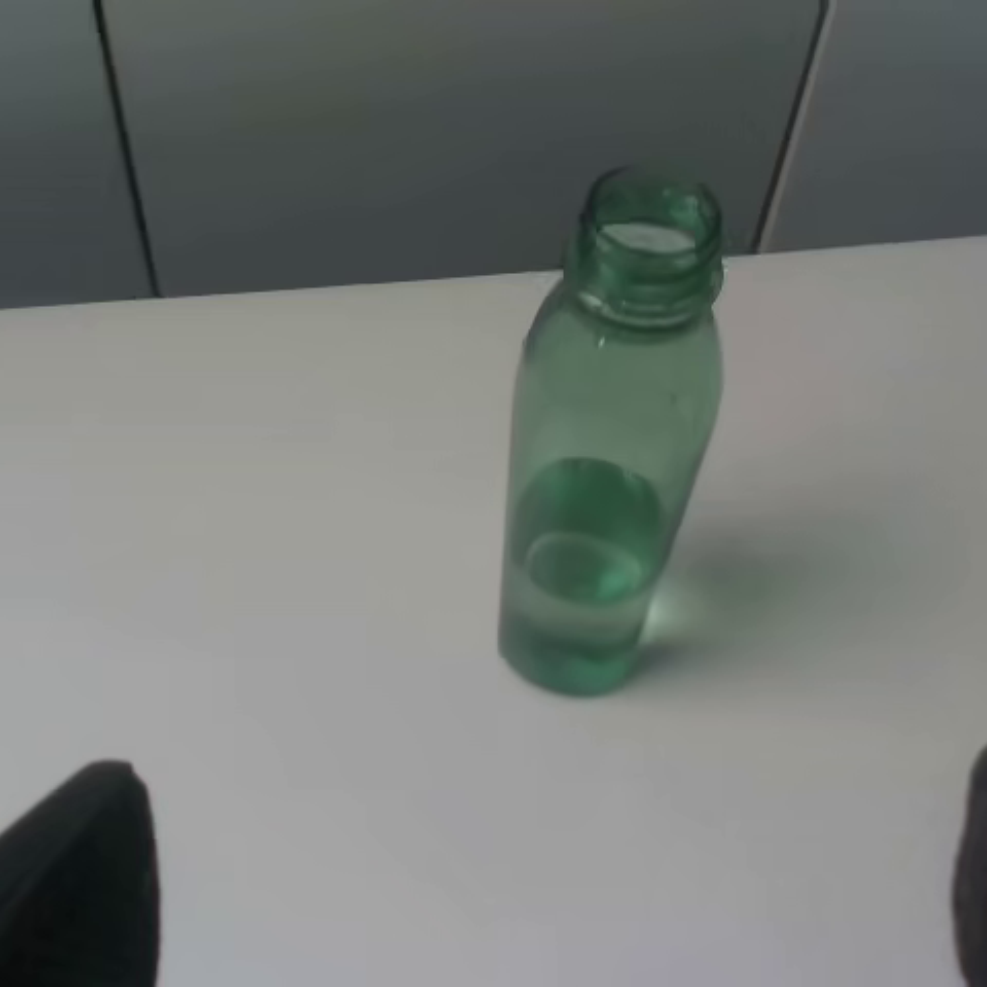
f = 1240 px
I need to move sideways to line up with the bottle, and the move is 29 millimetres to the right.
